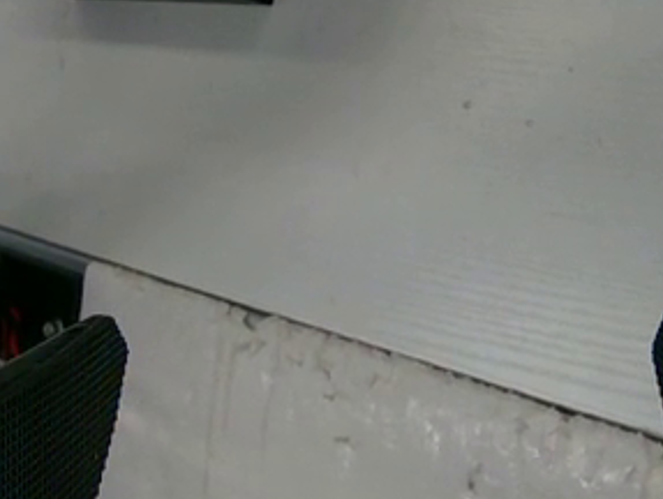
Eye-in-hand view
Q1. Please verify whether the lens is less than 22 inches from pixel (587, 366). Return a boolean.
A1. true

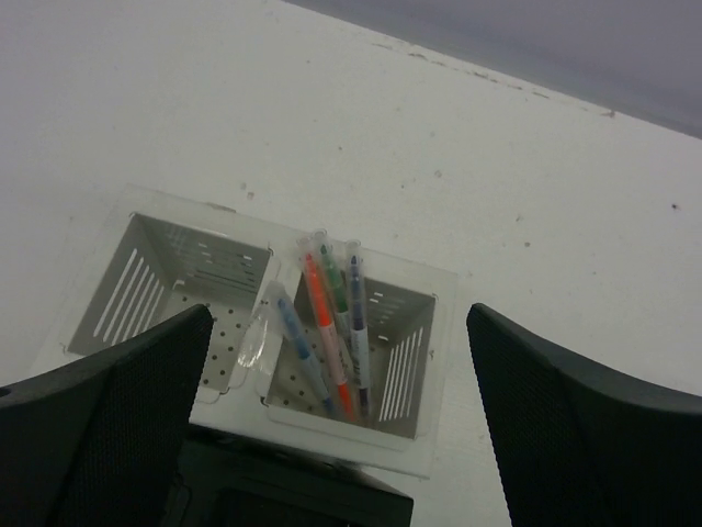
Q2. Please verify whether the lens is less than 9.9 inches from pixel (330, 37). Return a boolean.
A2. false

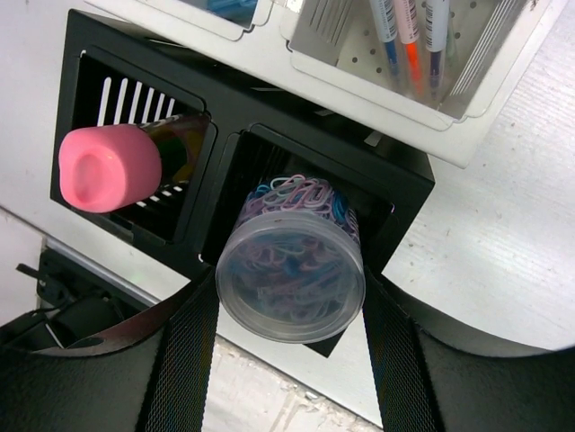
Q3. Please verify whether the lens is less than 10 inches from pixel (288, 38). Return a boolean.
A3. true

